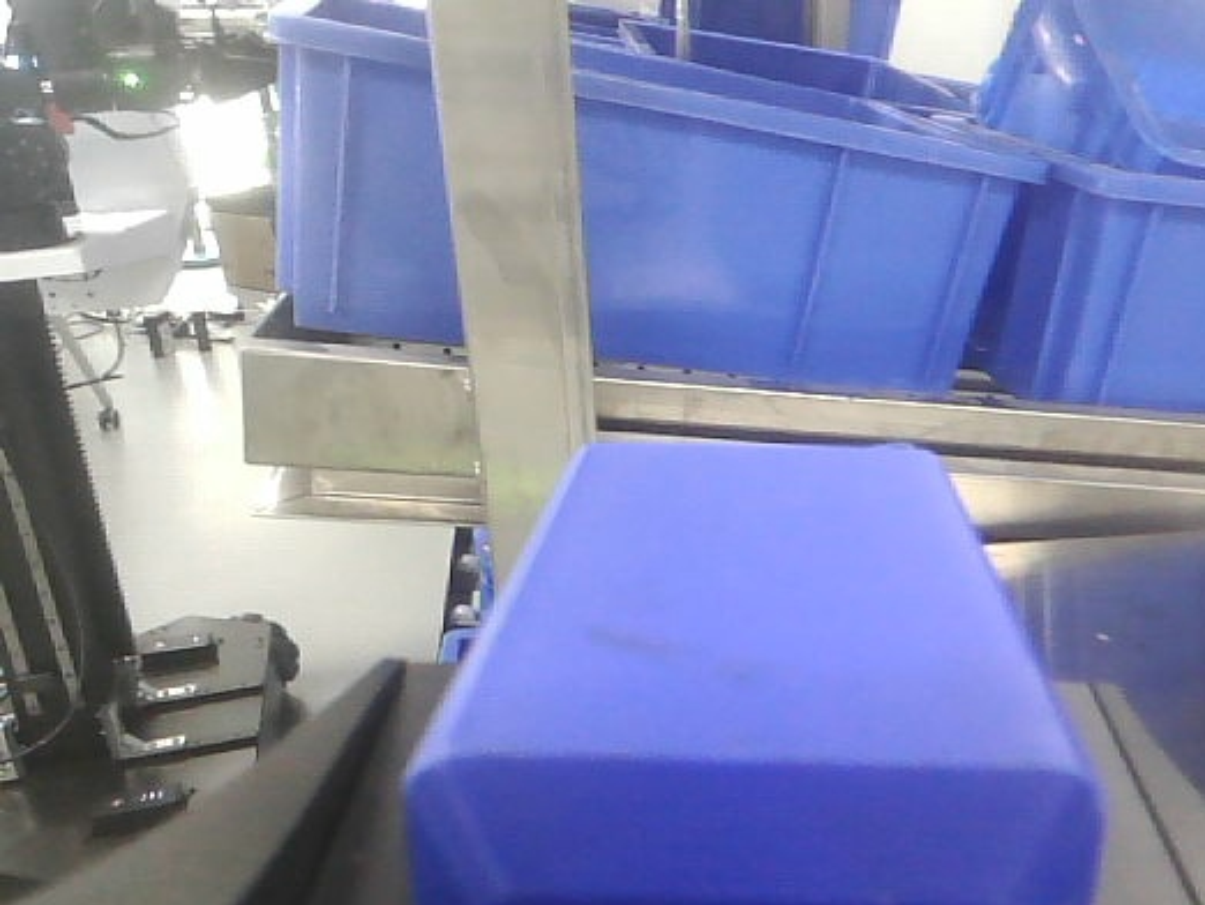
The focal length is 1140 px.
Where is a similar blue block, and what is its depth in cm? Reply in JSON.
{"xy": [739, 763], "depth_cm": 6.7}
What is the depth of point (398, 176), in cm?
59.8
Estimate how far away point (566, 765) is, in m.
0.068
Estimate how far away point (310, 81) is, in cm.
57.7
